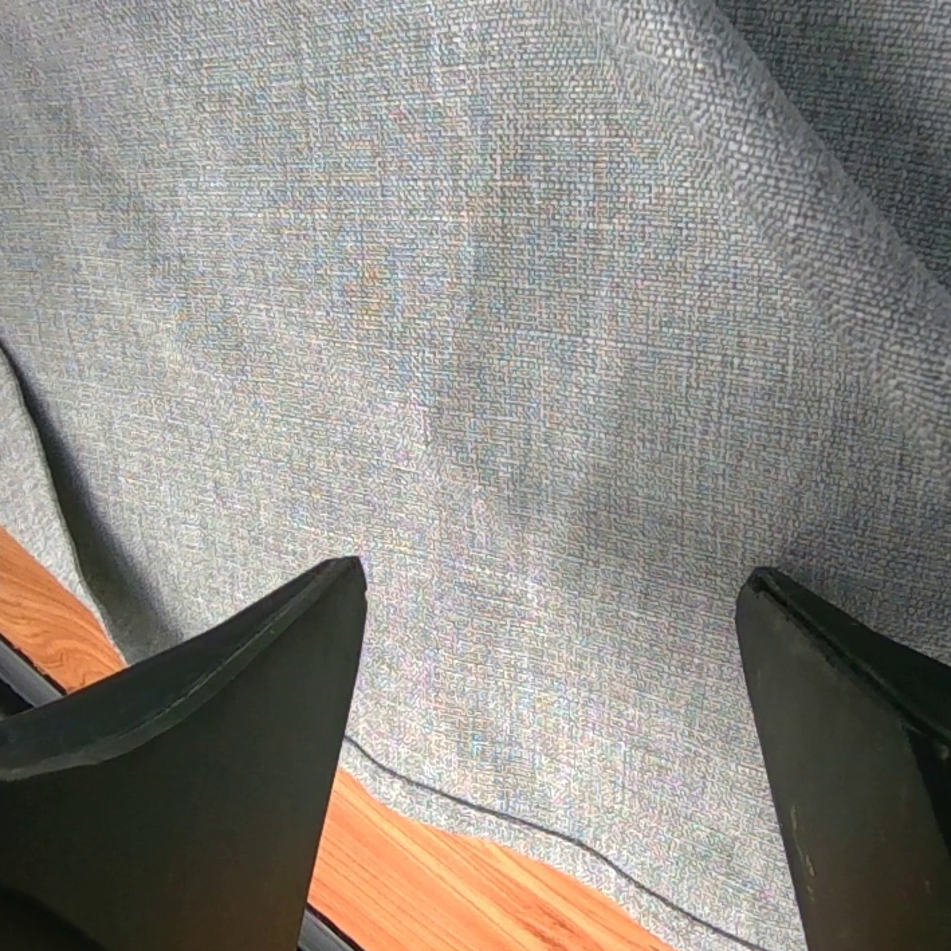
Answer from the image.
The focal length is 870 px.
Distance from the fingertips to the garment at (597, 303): 5 centimetres.
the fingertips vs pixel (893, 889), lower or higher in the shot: Higher.
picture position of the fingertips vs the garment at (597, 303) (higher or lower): Lower.
